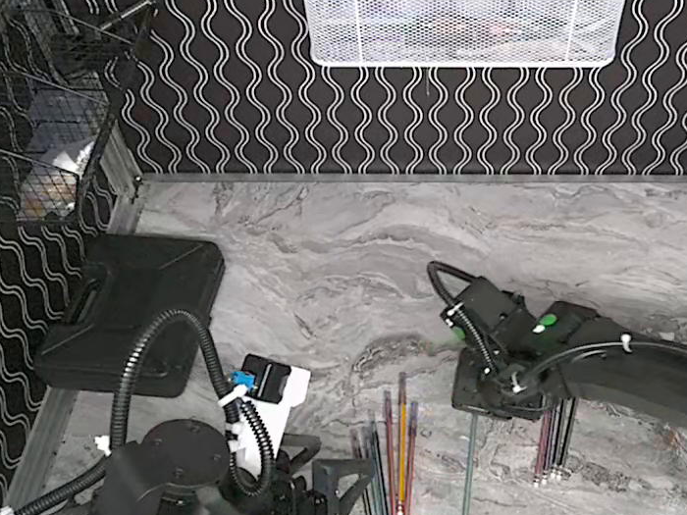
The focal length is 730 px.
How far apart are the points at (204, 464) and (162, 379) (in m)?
0.516
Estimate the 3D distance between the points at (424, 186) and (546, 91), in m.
0.252
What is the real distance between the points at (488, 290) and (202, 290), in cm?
48.9
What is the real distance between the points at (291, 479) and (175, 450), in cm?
10.6
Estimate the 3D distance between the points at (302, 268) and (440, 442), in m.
0.350
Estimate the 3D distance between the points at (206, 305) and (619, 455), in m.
0.595
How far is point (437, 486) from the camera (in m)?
0.905
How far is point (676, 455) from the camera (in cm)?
93.0
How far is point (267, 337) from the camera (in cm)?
103.2
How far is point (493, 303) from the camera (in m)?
0.721
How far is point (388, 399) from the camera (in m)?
0.971
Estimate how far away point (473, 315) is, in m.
0.723
